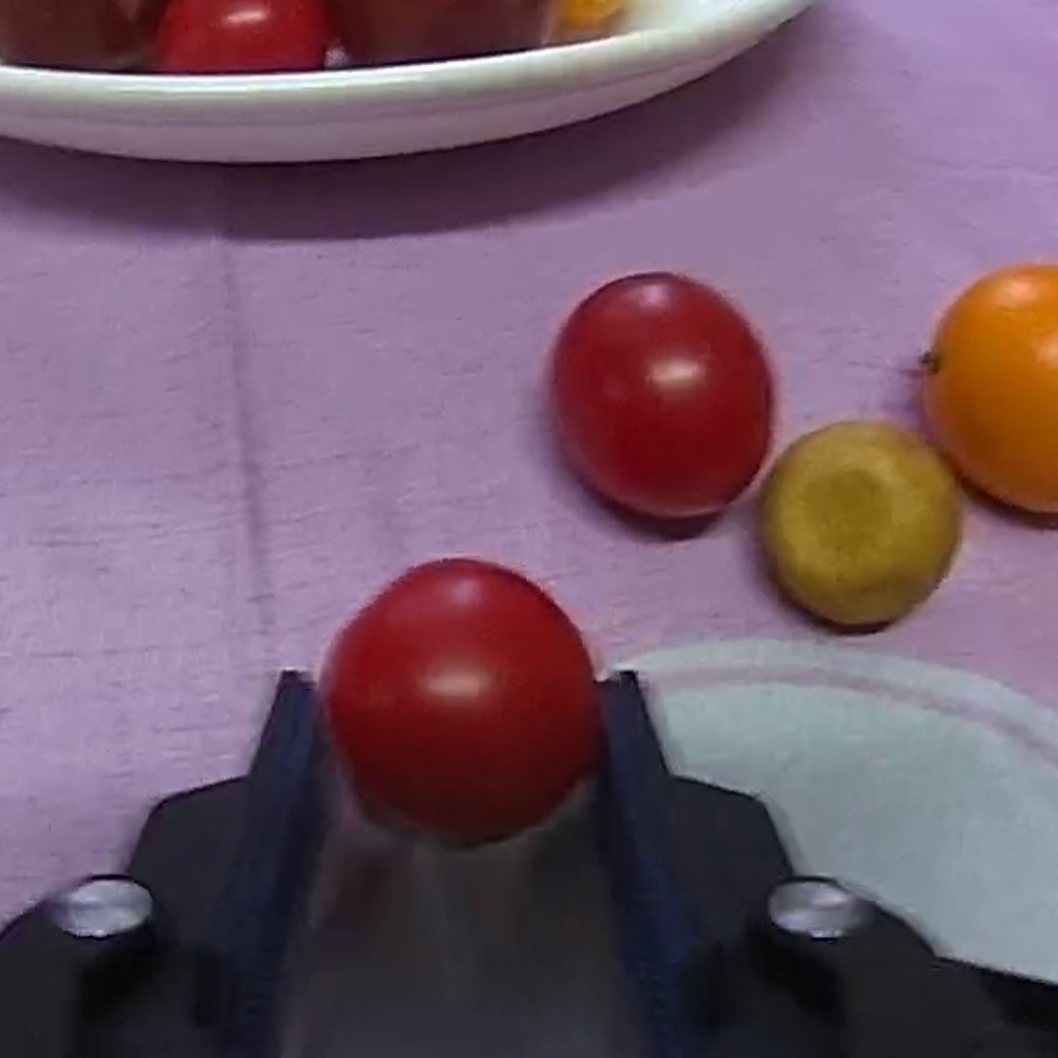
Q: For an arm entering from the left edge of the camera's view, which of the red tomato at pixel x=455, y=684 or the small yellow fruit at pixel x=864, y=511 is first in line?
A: The red tomato.
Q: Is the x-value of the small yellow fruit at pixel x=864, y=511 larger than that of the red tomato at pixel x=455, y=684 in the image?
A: Yes.
